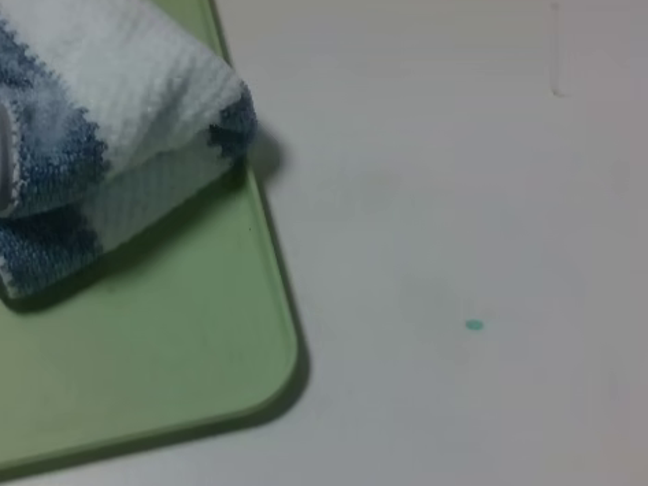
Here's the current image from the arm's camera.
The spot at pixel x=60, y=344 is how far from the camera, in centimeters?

40 centimeters

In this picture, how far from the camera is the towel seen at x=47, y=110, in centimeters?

40 centimeters

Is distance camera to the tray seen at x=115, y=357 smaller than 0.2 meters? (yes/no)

no

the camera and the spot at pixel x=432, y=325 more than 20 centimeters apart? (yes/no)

yes

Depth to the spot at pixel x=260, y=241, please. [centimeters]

44 centimeters

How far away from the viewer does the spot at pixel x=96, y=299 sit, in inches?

17 inches

